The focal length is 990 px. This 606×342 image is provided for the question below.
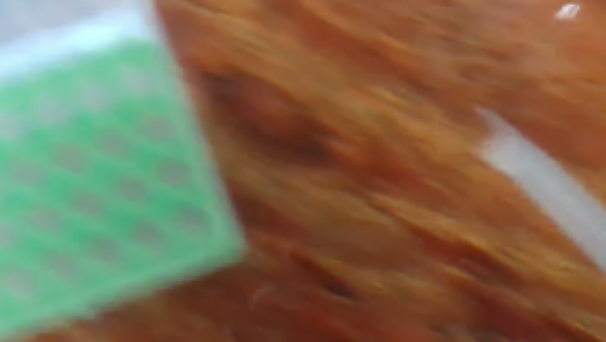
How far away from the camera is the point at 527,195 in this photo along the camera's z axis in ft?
1.610

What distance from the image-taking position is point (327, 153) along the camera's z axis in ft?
1.623

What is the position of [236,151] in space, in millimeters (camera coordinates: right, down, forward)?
(-33, -10, 496)

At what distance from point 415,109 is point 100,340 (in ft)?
0.636

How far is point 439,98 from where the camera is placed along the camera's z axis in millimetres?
494

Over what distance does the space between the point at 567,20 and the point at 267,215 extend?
17.7cm

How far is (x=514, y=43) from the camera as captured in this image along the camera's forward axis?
49.4 centimetres

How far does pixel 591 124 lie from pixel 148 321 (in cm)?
24.0

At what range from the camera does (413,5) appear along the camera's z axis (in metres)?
0.496

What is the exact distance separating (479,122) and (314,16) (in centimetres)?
9.7

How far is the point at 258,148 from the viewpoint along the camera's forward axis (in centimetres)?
49.5

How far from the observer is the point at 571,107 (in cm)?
49.2

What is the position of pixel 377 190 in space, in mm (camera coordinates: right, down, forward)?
(37, 10, 493)

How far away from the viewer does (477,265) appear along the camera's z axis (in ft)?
1.609

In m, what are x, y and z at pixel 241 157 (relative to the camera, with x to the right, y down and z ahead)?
(-0.031, -0.006, 0.496)

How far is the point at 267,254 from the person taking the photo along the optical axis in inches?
19.43
